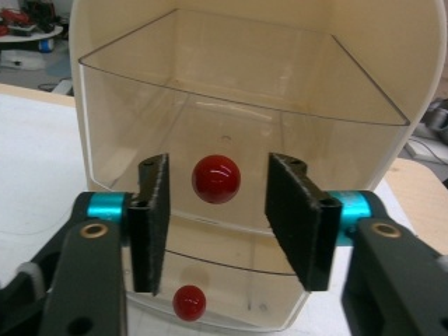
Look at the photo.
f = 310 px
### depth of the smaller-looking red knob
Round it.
around 0.15 m

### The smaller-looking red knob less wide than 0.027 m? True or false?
true

